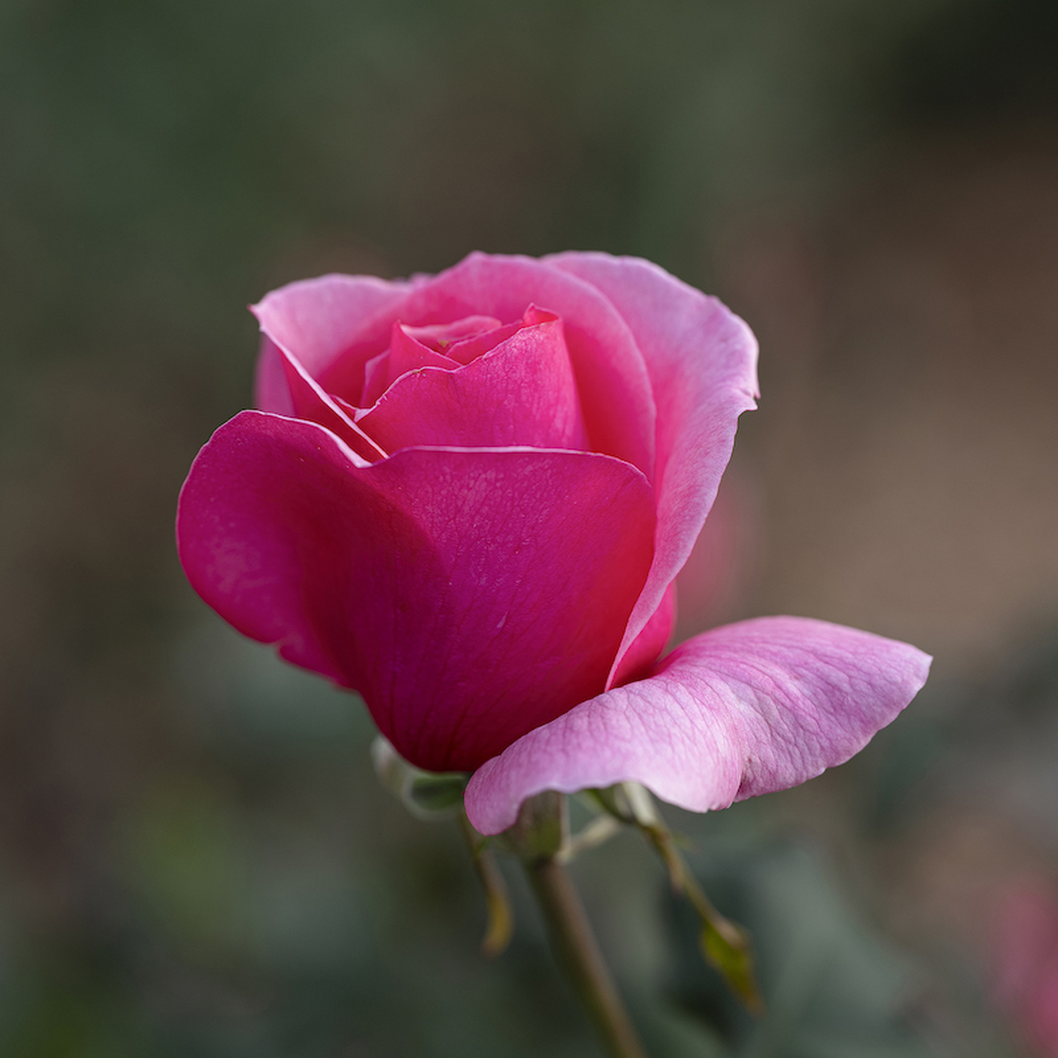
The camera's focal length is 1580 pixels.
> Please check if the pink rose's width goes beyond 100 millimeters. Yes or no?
No
